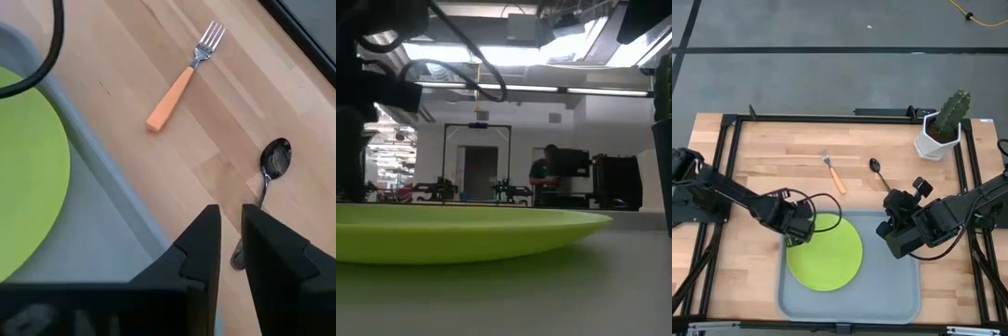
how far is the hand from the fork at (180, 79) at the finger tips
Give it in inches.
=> 12.4
